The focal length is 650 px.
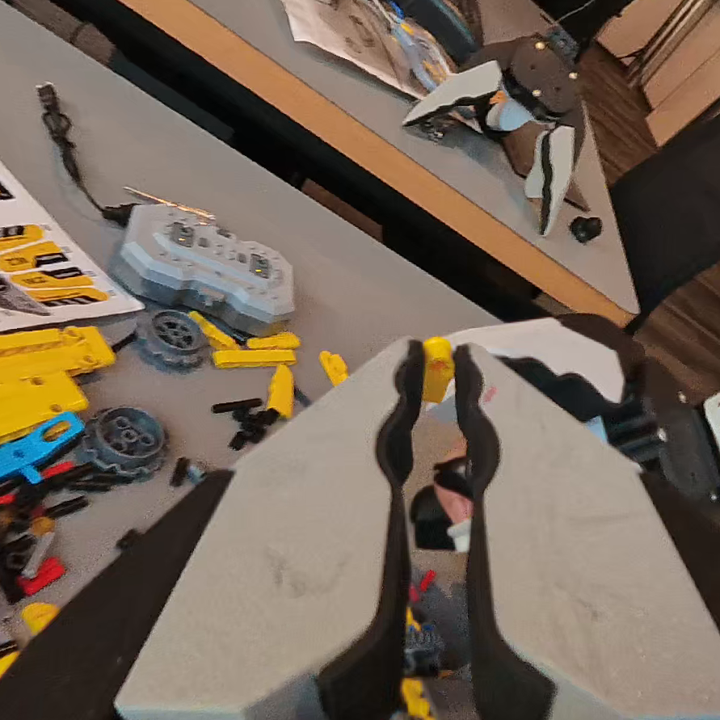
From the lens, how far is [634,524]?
0.080 meters

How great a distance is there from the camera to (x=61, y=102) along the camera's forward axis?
1.640 ft

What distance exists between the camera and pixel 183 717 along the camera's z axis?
6.4cm

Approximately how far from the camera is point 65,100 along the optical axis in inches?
19.90

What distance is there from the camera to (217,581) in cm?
7.9

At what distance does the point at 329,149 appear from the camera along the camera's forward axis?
0.581m
